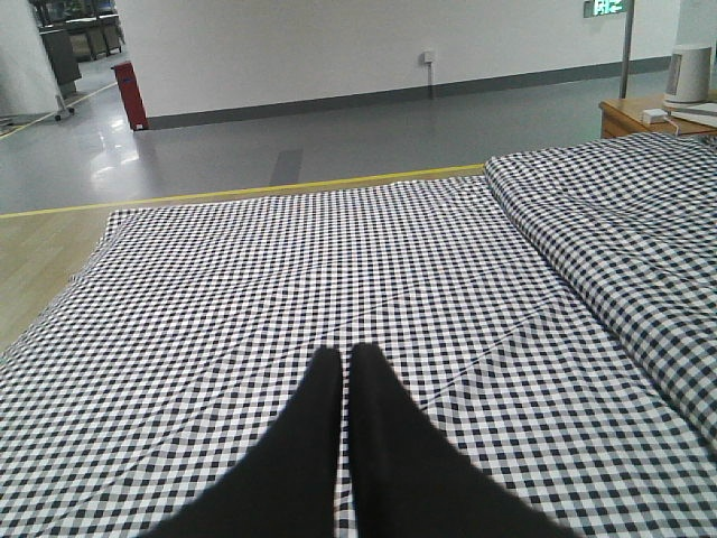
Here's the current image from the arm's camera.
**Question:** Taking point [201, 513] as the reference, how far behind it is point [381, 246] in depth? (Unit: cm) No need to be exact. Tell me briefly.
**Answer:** By about 112 centimetres.

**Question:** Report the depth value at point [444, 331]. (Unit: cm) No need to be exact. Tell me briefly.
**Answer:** Close to 88 centimetres.

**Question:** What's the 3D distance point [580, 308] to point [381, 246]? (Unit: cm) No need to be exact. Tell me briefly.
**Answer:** Just about 44 centimetres.

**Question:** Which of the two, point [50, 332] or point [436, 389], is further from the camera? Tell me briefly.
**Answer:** My answer is point [50, 332].

